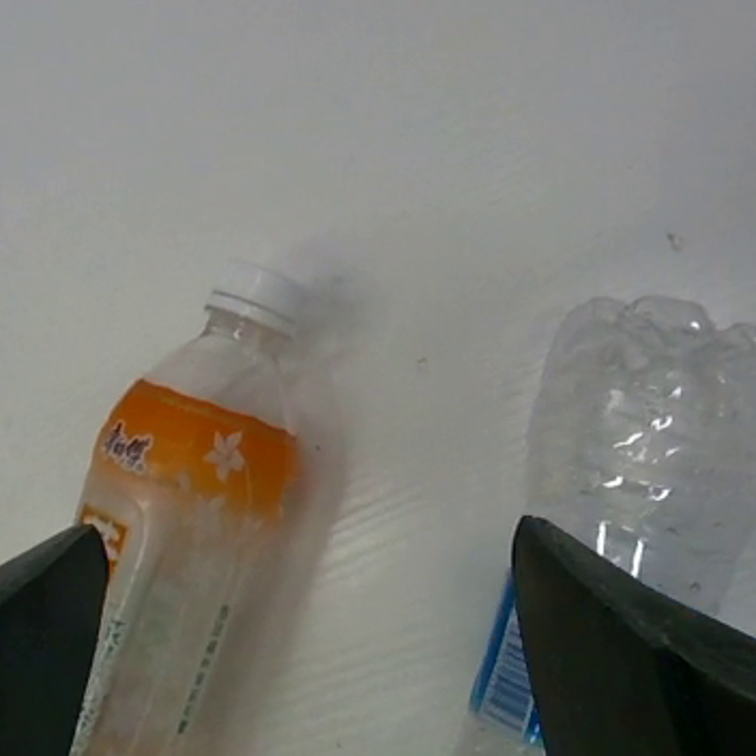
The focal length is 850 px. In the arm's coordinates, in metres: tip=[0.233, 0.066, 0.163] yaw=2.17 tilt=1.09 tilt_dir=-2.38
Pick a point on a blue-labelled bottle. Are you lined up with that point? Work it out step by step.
Blue-labelled bottle: pixel (651, 447)
Where the gripper would land if lowered straight down: (447, 568)
Error right in the image ≈ 0.066 m
Error up in the image ≈ 0.037 m
Image right, in the arm's axes = (cos(yaw), sin(yaw)) = (cos(2.17), sin(2.17)) = (-0.564, 0.826)
Image up, in the arm's axes = (-sin(yaw), cos(yaw)) = (-0.826, -0.564)
Move = error right × image right + error up × image up = 0.066 × (-0.564, 0.826) + 0.037 × (-0.826, -0.564) = (-0.068, 0.034) m
New position = tip + move = (0.233, 0.066) + (-0.068, 0.034) = (0.165, 0.100) m
Distance to move = √((-0.068)² + 0.034²) = 0.076 m
Lined up (within 0.02 m)? 0.076 ≥ 0.02, so no
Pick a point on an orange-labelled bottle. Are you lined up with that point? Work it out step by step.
Orange-labelled bottle: pixel (172, 602)
Where the gripper would land if lowered straight down: (447, 568)
Error right in the image ≈ -0.072 m
Error up in the image ≈ -0.009 m
Image right, in the arm's axes = (cos(yaw), sin(yaw)) = (cos(2.17), sin(2.17)) = (-0.564, 0.826)
Image up, in the arm's axes = (-sin(yaw), cos(yaw)) = (-0.826, -0.564)
Move = error right × image right + error up × image up = -0.072 × (-0.564, 0.826) + (-0.009) × (-0.826, -0.564) = (0.048, -0.054) m
New position = tip + move = (0.233, 0.066) + (0.048, -0.054) = (0.281, 0.012) m
Distance to move = √(0.048² + (-0.054)²) = 0.072 m
Lined up (within 0.02 m)? 0.072 ≥ 0.02, so no
